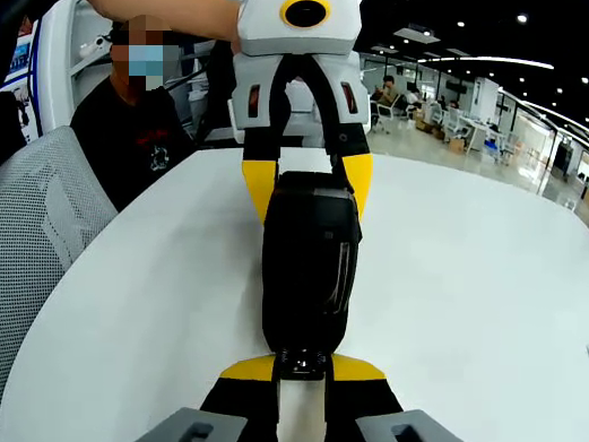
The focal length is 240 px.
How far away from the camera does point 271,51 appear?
0.136 metres

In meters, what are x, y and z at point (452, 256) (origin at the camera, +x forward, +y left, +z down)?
(0.203, -0.161, 0.033)

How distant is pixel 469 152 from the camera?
11.608ft

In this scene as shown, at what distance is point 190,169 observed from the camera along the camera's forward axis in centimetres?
38.6

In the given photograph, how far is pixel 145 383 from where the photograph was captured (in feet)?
0.328

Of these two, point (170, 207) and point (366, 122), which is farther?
point (170, 207)

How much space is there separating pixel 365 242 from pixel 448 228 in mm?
118

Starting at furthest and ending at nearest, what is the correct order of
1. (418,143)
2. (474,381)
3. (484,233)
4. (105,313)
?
(418,143) > (484,233) > (105,313) > (474,381)

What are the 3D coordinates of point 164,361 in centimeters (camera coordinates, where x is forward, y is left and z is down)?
(11.6, 8.4, 8.6)

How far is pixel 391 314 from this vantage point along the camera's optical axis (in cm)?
15.1

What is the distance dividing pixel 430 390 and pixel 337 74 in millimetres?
216

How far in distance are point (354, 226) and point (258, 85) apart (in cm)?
11.6

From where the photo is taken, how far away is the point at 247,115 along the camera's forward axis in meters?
0.143

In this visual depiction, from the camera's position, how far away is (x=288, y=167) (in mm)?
383

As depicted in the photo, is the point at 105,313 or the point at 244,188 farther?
the point at 244,188

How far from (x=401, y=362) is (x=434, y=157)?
12.063 feet

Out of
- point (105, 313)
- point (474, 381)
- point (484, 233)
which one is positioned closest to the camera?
point (474, 381)

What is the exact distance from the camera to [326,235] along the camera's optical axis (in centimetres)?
9.7

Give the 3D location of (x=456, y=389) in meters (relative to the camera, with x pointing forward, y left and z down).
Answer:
(0.096, -0.101, 0.104)

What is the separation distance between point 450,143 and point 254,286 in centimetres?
467.5

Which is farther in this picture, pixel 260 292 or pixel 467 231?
pixel 467 231

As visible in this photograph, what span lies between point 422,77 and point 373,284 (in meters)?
6.172

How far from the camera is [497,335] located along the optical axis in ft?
0.399
